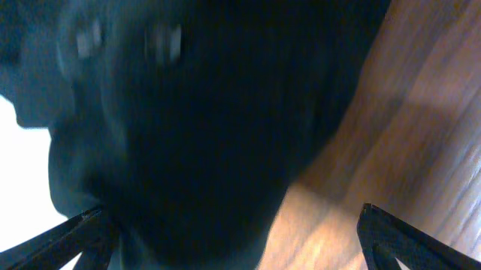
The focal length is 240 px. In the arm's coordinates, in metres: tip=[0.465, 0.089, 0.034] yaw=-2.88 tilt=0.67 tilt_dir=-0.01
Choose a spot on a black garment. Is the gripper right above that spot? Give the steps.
Black garment: pixel (188, 137)
Spot straight below the gripper: (274, 194)
Gap right in the picture ~ -0.032 m
Gap up in the picture ~ 0.028 m
Picture right, in the arm's axes = (cos(yaw), sin(yaw)) = (cos(-2.88), sin(-2.88)) = (-0.966, -0.259)
Picture up, in the arm's axes = (-sin(yaw), cos(yaw)) = (0.259, -0.966)
Move = gap right * picture right + gap up * picture up = -0.032 * (-0.966, -0.259) + 0.028 * (0.259, -0.966) = (0.038, -0.019) m
Target = tip + move = (0.465, 0.089) + (0.038, -0.019) = (0.503, 0.070) m
Length of the move = sqrt(0.038**2 + (-0.019)**2) = 0.042 m
Lined up (within 0.02 m)? 0.042 >= 0.02, so no
